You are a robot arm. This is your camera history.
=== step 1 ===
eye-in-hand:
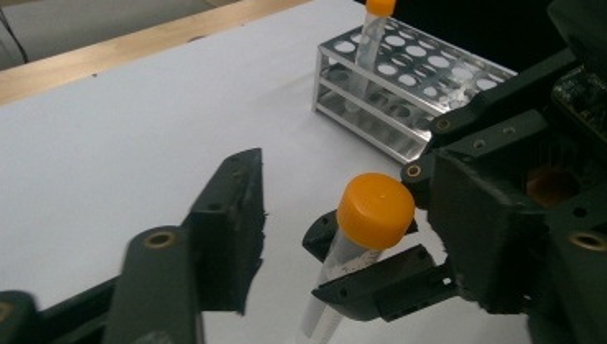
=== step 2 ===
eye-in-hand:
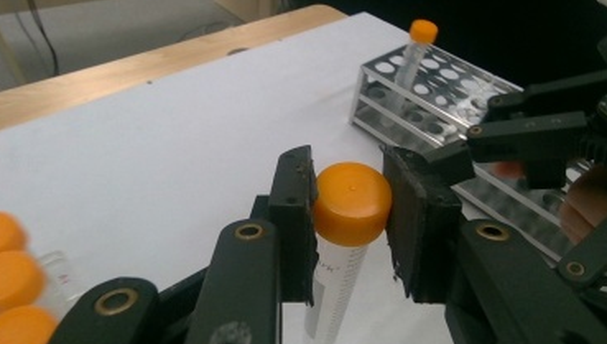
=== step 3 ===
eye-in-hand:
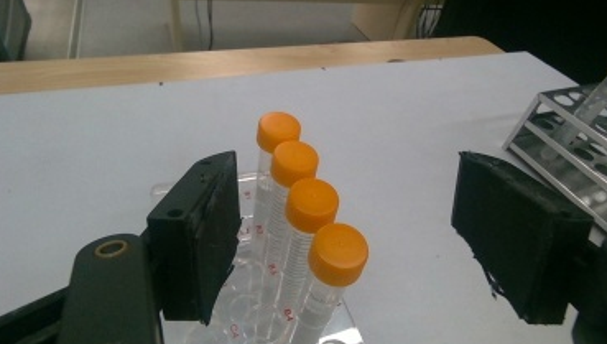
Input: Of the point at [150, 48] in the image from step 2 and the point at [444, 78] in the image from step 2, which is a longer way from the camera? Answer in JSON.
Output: {"estimate": "point at [150, 48] in the image from step 2"}
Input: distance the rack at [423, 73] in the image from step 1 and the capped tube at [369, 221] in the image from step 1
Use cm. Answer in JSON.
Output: {"estimate_cm": 23.8}
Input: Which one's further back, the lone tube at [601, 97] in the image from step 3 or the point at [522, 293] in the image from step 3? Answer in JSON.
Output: {"estimate": "lone tube at [601, 97] in the image from step 3"}
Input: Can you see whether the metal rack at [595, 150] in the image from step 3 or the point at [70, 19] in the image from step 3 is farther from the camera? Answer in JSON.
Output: {"estimate": "point at [70, 19] in the image from step 3"}
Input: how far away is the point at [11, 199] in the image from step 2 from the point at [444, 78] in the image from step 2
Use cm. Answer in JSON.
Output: {"estimate_cm": 38.8}
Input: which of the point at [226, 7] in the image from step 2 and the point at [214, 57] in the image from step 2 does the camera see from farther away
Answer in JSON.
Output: {"estimate": "point at [226, 7] in the image from step 2"}
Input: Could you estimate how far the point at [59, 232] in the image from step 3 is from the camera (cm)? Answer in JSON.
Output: {"estimate_cm": 24.6}
